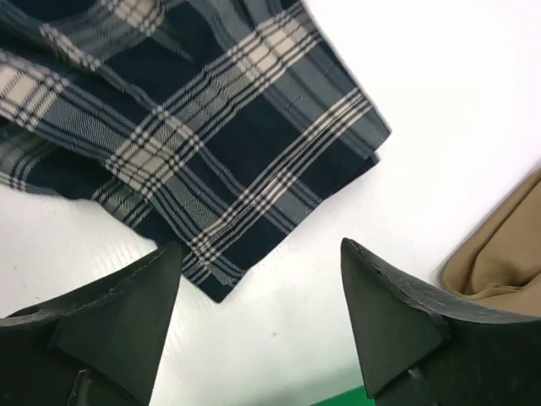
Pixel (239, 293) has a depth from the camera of 30.7 cm.
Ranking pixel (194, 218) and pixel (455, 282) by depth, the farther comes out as pixel (455, 282).
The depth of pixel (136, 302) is 10.0 cm.
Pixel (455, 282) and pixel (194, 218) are 27.6 cm apart.
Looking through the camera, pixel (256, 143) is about 28.2 cm away.
